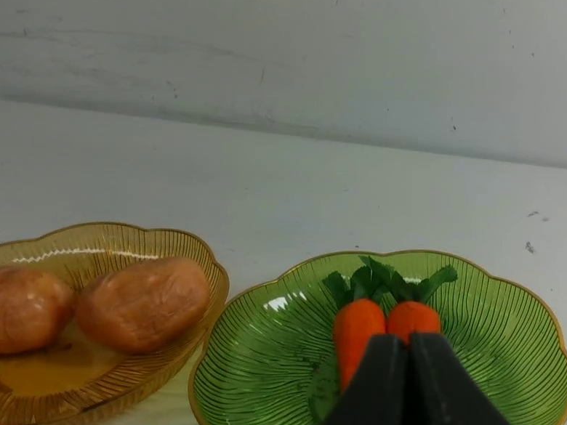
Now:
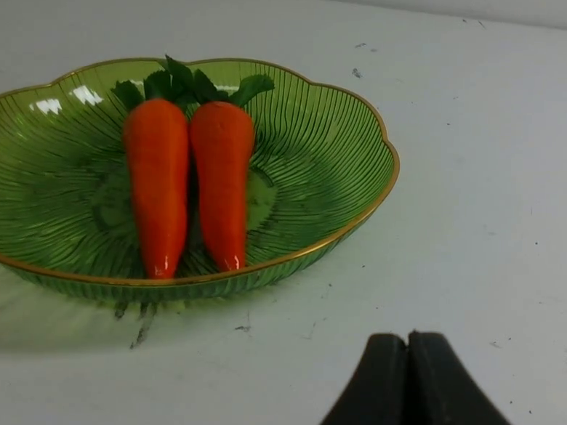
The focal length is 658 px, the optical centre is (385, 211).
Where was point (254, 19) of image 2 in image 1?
[435, 186]
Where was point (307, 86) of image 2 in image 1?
[487, 280]
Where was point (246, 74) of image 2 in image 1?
[432, 265]
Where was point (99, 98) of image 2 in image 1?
[313, 289]
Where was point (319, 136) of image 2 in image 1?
[498, 328]
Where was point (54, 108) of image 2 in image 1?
[281, 303]
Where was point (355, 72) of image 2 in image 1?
[529, 246]
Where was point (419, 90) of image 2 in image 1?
out of view
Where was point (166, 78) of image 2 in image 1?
[367, 273]
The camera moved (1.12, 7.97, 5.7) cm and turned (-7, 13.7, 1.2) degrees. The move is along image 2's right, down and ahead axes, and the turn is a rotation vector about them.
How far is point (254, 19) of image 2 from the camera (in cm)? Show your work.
In image 1: (435, 186)
Lens distortion: small
Corrected for the turn = (435, 186) rotated by (7, -13.7, -1.2) degrees = (275, 104)
Parallax in y = 104 - 19 = 85 px
Pixels from centre = 104 - 211 = -107 px
Depth = (focal length × move down - pixels from centre × move ahead) / parallax = (658 × 7.97 - (-107) × 5.7) / 85 = (5244.26 - (-609.9)) / 85 = 5854.16 / 85 = 68.9 cm
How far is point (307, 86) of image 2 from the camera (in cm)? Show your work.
In image 1: (487, 280)
Lens distortion: small
Corrected for the turn = (487, 280) rotated by (7, -13.7, -1.2) degrees = (329, 198)
Parallax in y = 198 - 86 = 112 px
Pixels from centre = 198 - 211 = -13 px
Depth = (focal length × move down - pixels from centre × move ahead) / parallax = (658 × 7.97 - (-13) × 5.7) / 112 = (5244.26 - (-74.1)) / 112 = 5318.36 / 112 = 47.5 cm
